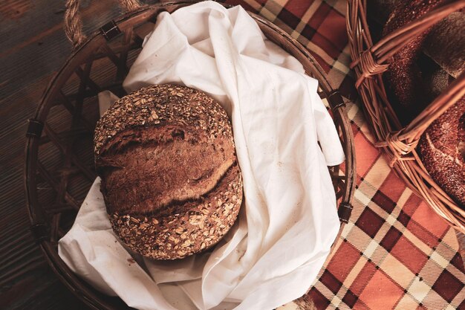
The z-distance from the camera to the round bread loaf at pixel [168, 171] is 26.7 inches.
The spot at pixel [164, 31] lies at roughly 29.5 inches from the camera.
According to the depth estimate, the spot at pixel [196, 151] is 26.9 inches from the camera.
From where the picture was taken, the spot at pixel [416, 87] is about 29.5 inches away.
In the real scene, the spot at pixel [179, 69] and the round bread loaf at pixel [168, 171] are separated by 5.6 inches, point to point.
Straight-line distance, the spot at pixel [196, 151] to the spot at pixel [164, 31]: 6.9 inches.
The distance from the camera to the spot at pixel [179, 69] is 29.1 inches.
